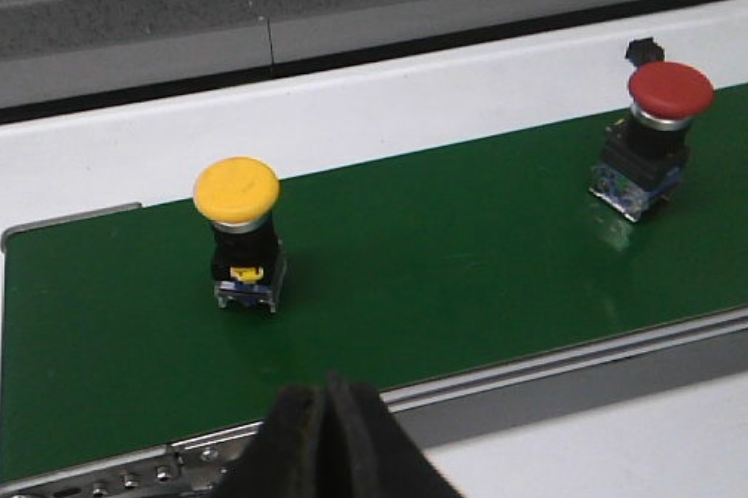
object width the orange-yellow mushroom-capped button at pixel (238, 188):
1.4 inches
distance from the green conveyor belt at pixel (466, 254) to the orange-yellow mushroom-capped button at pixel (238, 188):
5.4 inches
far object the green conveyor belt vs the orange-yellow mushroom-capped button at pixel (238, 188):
the green conveyor belt
